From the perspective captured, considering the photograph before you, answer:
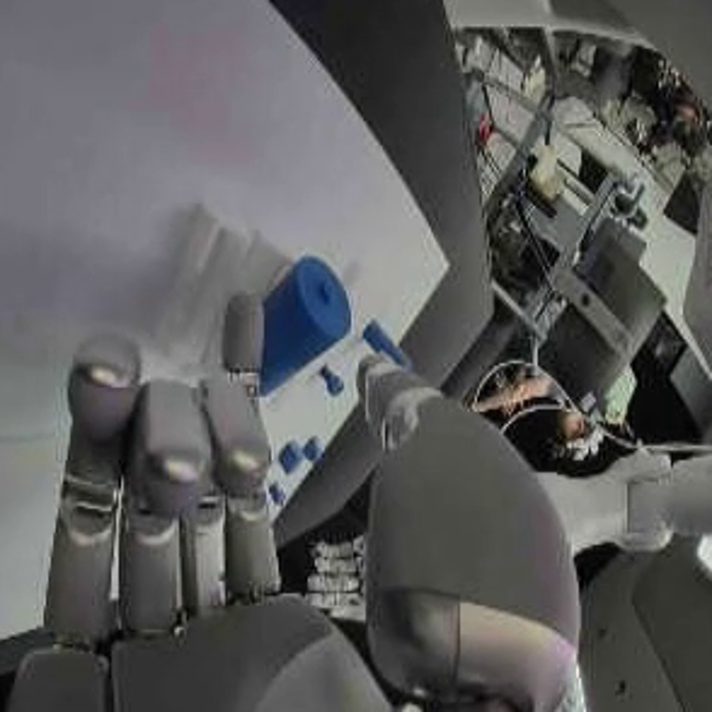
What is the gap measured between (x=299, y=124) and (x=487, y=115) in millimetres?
1742

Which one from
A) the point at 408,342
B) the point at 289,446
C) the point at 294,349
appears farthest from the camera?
the point at 408,342

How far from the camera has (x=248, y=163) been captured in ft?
0.395

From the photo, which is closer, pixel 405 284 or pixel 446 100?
pixel 446 100

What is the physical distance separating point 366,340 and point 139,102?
8.28 inches

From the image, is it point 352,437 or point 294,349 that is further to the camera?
point 352,437

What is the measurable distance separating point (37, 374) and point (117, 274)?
48 millimetres

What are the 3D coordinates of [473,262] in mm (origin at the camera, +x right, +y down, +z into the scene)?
(151, -96, 408)

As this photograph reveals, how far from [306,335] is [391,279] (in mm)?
145

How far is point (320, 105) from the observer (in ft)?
0.428

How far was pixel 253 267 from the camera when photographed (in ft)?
0.461

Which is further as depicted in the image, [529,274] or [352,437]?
[529,274]

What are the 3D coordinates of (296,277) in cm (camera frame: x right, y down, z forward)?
(-2.4, -2.6, 13.1)

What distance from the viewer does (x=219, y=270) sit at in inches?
4.90

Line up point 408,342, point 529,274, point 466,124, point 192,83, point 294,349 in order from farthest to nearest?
point 529,274 > point 408,342 > point 466,124 > point 294,349 > point 192,83

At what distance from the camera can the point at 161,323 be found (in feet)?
0.416

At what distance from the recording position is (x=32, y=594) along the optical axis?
12.6cm

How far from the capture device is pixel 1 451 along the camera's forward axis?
82 mm

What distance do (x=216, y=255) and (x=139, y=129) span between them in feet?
0.161

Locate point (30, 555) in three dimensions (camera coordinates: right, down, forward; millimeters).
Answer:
(-198, 96, 115)

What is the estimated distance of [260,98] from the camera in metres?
0.109

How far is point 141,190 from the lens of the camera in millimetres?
92

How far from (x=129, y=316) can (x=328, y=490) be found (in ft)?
1.565
